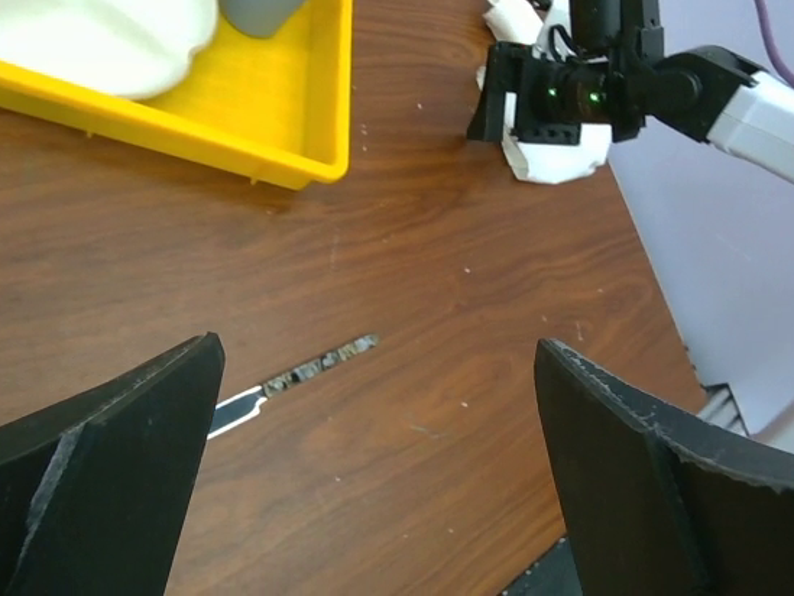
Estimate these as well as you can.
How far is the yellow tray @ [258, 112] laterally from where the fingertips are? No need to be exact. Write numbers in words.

Left: five inches

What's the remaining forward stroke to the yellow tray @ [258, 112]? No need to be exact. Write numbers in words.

Fourteen inches

